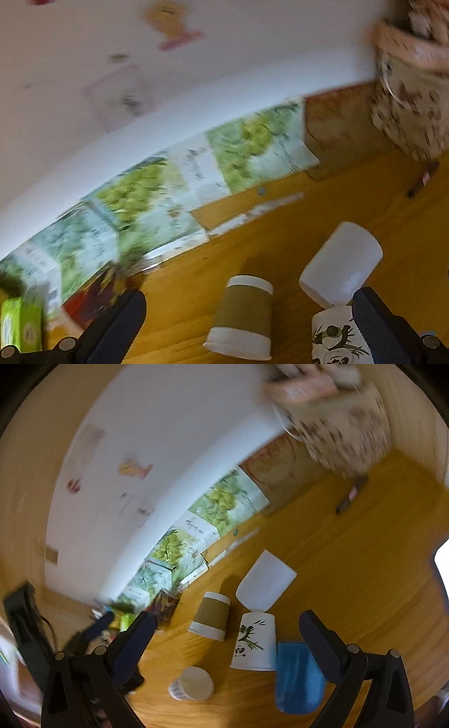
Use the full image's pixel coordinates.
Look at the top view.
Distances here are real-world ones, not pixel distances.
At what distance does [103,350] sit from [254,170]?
368mm

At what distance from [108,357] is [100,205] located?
0.333m

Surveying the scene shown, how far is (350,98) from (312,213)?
0.225m

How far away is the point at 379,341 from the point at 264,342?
161 mm

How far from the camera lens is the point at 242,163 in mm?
414

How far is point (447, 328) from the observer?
0.169 m

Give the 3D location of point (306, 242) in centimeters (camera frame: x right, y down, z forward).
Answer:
(10.8, 7.8, 30.9)

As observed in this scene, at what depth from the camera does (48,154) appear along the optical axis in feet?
0.901

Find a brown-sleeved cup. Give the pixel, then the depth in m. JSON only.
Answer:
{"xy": [245, 319], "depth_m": 0.210}

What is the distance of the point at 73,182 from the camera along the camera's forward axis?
31.7cm

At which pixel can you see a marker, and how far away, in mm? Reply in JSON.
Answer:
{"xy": [423, 183], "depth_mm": 302}

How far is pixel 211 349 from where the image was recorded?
220 mm

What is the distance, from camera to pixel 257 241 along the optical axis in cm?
32.9

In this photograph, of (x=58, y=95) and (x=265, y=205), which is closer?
(x=58, y=95)

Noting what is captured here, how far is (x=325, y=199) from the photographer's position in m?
0.344

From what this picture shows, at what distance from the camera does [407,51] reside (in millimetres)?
248

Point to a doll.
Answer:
(441, 10)

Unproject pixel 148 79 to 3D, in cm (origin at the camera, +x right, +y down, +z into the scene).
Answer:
(-9.2, -12.5, 27.2)

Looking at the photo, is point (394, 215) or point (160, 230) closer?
point (394, 215)

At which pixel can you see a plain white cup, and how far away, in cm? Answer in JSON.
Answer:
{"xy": [342, 268], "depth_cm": 22.6}

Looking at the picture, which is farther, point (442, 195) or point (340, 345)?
point (442, 195)

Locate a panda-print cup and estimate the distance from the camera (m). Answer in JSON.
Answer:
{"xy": [340, 353], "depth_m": 0.162}
